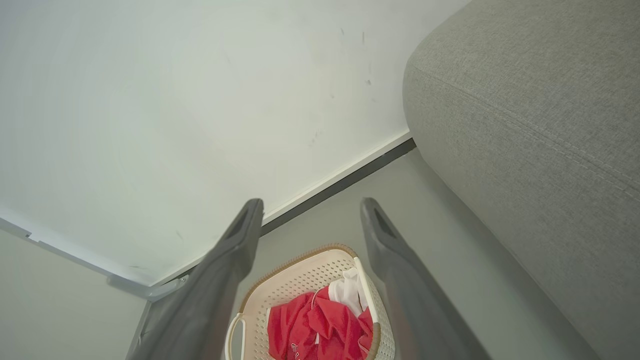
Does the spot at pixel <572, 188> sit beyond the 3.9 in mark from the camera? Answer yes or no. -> yes
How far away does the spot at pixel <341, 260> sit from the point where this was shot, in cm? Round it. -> 52 cm
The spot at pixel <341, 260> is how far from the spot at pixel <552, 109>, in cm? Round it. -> 42 cm
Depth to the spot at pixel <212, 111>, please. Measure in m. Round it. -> 0.59 m
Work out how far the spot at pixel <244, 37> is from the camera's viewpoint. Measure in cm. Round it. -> 51 cm
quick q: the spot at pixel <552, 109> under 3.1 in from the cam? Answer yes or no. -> no
